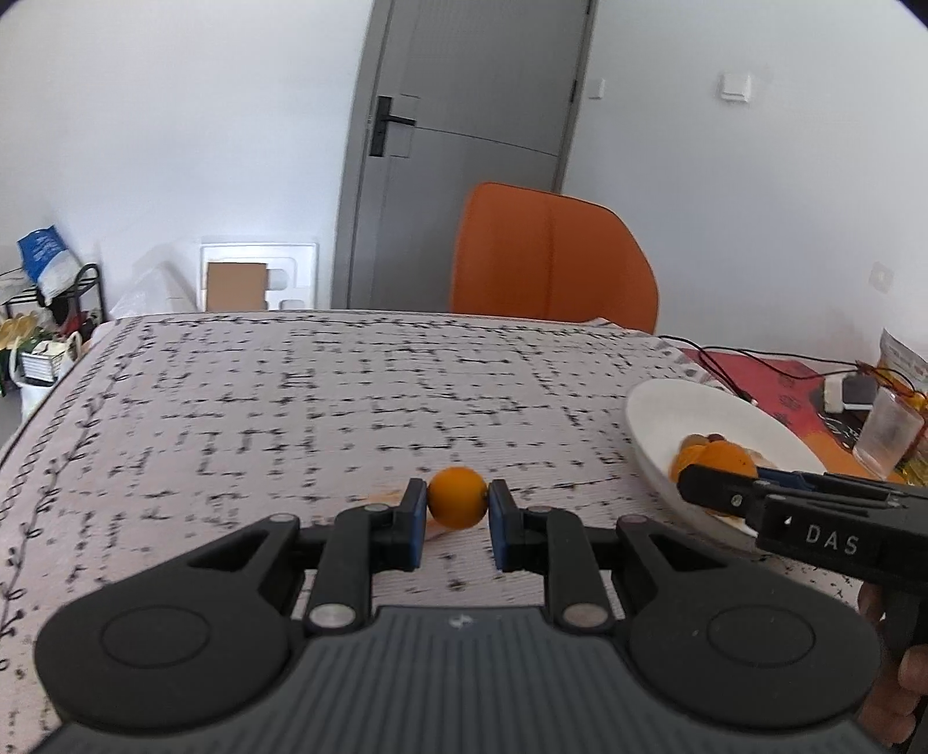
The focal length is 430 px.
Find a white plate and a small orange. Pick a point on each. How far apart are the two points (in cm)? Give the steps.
White plate: pixel (665, 412), depth: about 33.2 cm
Small orange: pixel (456, 490), depth: about 14.3 cm
Difference in the image plane: about 17.3 cm
Depth difference = 33.2 - 14.3 = 18.9 cm
Distance = sqrt(difference in the image plane^2 + depth difference^2) = sqrt(17.3^2 + 18.9^2) = 25.6 cm
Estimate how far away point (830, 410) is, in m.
0.491
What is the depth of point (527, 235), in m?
0.746
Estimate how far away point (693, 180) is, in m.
0.993
